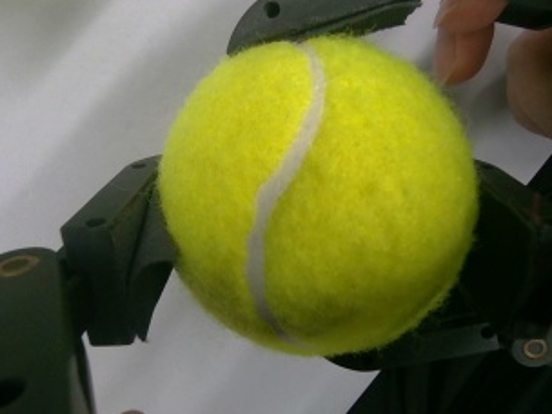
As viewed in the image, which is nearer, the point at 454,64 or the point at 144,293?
the point at 144,293

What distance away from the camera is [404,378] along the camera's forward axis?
26.1 centimetres

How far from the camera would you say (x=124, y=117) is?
14.6 cm

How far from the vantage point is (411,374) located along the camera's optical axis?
0.261 metres

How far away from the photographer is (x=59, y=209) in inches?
5.78

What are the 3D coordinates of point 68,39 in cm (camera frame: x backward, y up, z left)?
(-13.9, 5.9, 7.3)

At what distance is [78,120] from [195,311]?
8.6 centimetres

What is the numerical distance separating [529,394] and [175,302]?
0.228 metres

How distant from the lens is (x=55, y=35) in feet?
0.452

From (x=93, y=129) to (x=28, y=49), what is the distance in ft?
0.109

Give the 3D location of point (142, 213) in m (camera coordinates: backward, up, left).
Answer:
(-0.090, -0.001, 0.030)

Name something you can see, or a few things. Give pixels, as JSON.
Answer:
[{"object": "yellow tennis ball", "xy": [318, 193]}]

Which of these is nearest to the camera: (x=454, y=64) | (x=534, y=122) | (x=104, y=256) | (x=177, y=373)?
(x=104, y=256)

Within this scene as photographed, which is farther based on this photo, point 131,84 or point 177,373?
point 177,373

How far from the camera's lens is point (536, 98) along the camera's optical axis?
124 millimetres

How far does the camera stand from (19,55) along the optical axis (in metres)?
0.137

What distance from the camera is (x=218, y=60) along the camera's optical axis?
0.150 metres

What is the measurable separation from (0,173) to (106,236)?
96 mm
